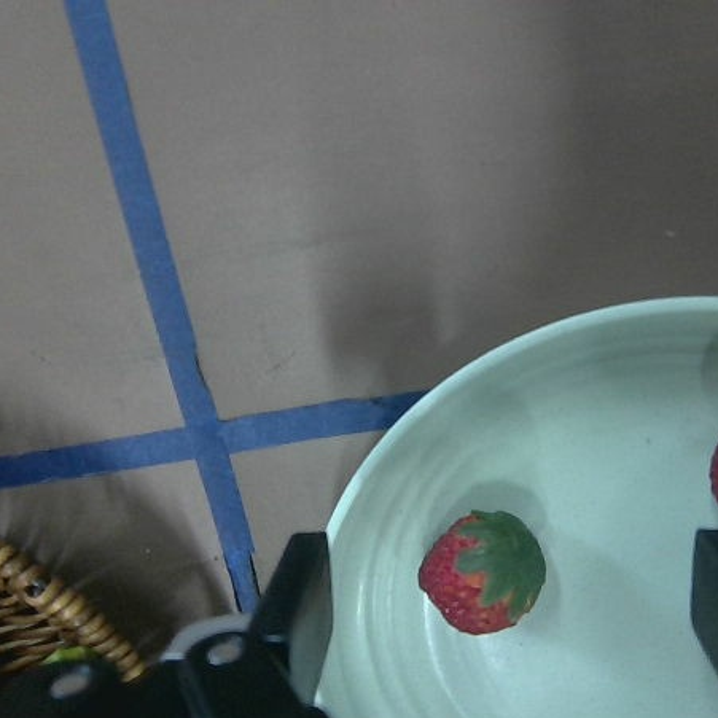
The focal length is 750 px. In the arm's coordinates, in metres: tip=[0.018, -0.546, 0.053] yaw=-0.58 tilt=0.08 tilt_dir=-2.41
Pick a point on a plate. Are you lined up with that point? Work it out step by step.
Plate: pixel (585, 425)
Spot straight below the gripper: (507, 473)
Error right in the picture ~ 0.020 m
Error up in the picture ~ 0.015 m
Picture right, in the arm's axes = (cos(yaw), sin(yaw)) = (cos(-0.58), sin(-0.58)) = (0.836, -0.548)
Picture up, in the arm's axes = (-sin(yaw), cos(yaw)) = (0.548, 0.836)
Move = error right * picture right + error up * picture up = 0.020 * (0.836, -0.548) + 0.015 * (0.548, 0.836) = (0.025, 0.002) m
New position = tip + move = (0.018, -0.546) + (0.025, 0.002) = (0.043, -0.544) m
Distance to move = sqrt(0.025**2 + 0.002**2) = 0.025 m
Lined up (within 0.02 m)? 0.025 >= 0.02, so no
